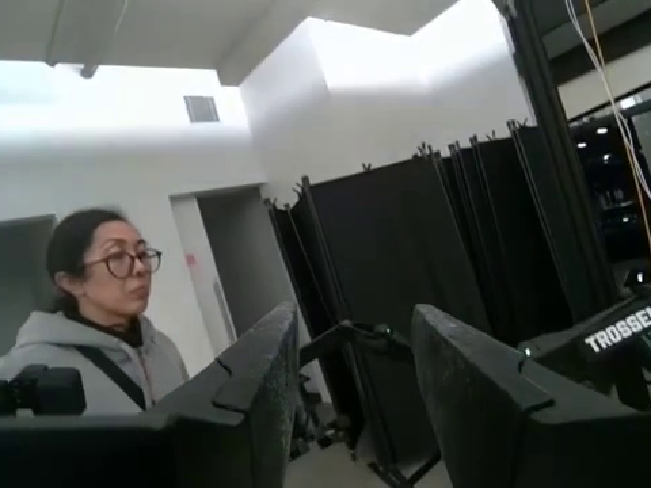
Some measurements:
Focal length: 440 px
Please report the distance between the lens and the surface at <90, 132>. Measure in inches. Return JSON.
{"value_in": 124.1}
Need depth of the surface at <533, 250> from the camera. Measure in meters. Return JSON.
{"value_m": 2.840}
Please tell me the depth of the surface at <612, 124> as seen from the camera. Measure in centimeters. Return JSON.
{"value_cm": 317.4}
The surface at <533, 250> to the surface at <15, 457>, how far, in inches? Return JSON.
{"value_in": 122.9}
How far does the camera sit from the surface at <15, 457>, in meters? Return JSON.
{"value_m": 0.035}
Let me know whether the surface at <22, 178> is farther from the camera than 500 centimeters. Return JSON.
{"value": false}
